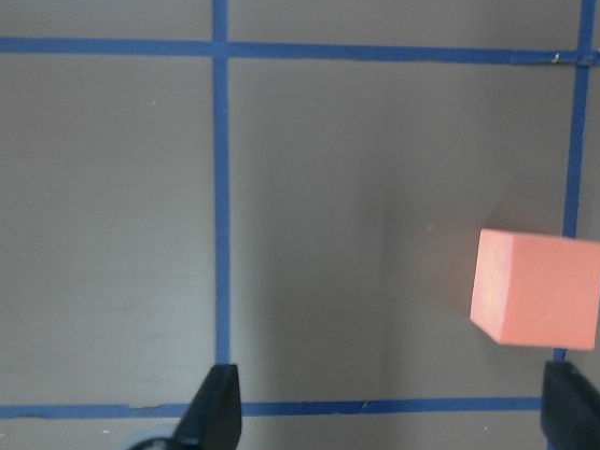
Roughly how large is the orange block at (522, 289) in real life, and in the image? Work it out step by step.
True size ~ 7.8 cm
Edges: (474, 283), (599, 299)
Size in pixels = sqrt((599 - 474)**2 + (299 - 283)**2) = 126 px
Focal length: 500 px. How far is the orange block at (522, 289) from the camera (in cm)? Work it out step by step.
Depth = focal length * true size / size in pixels = 500 * 7.8 / 126 = 31.0 cm
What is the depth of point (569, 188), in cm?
34.3
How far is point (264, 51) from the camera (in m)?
0.322
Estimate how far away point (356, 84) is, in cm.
32.7
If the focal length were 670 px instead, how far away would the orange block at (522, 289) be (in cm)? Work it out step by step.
Depth = focal length * true size / size in pixels = 670 * 7.8 / 126 = 41.5 cm
